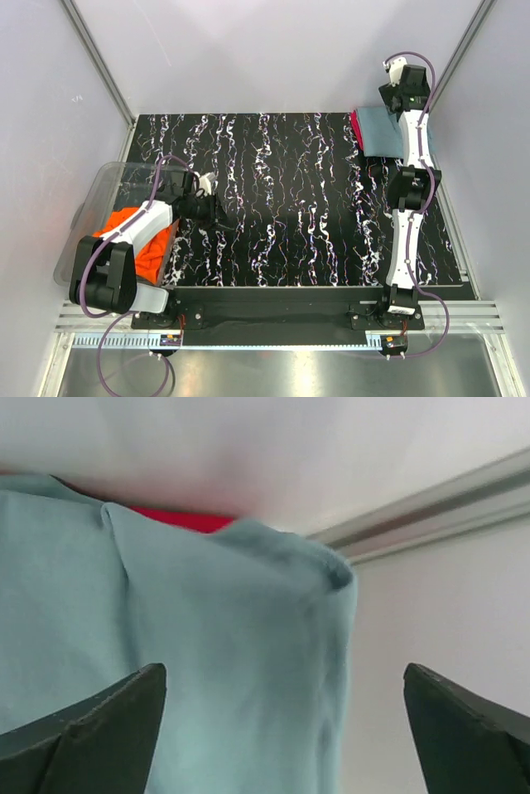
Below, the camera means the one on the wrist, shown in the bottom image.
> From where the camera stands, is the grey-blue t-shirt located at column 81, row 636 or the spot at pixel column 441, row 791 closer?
The spot at pixel column 441, row 791.
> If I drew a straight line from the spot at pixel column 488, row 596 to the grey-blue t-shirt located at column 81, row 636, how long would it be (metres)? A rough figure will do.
Roughly 0.23m.
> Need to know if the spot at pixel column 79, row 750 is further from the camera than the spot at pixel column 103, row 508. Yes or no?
No.
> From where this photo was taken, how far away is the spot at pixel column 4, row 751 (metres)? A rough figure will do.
Roughly 0.08m.
